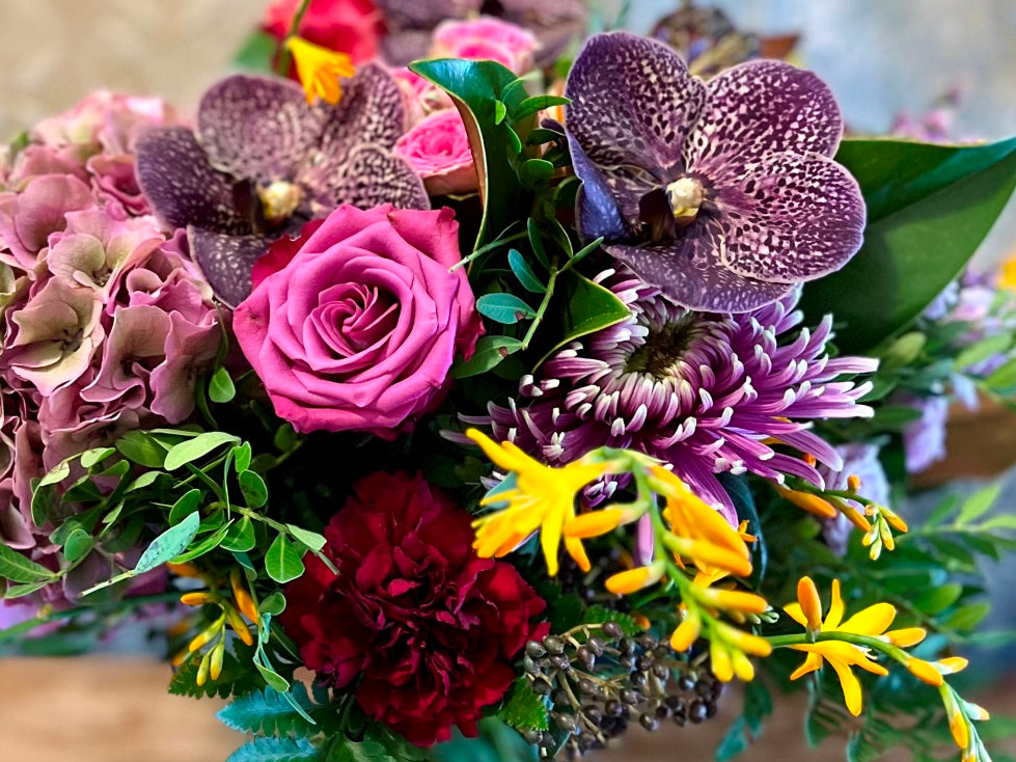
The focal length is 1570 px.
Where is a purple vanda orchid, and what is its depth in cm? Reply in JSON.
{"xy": [708, 174], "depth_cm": 41.5}
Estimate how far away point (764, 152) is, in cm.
41.3
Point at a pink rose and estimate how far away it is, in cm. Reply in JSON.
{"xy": [360, 320], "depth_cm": 38.7}
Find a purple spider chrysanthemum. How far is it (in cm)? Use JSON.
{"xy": [693, 393], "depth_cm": 39.1}
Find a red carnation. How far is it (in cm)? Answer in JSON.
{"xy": [413, 610], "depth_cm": 39.5}
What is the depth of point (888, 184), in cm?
43.4
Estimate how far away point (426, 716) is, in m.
0.40
